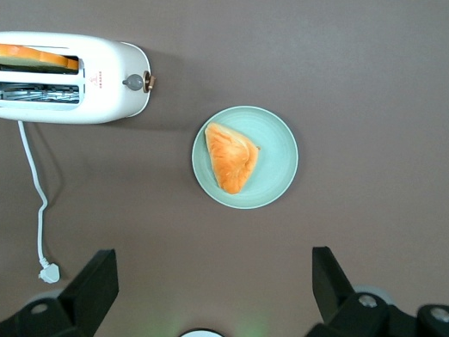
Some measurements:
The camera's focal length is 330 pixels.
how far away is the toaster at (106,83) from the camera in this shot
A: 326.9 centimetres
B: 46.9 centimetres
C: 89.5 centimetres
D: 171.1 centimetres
B
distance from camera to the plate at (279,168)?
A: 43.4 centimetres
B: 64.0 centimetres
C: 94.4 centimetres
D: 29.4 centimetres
B
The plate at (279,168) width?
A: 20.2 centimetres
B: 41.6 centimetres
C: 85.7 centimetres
A
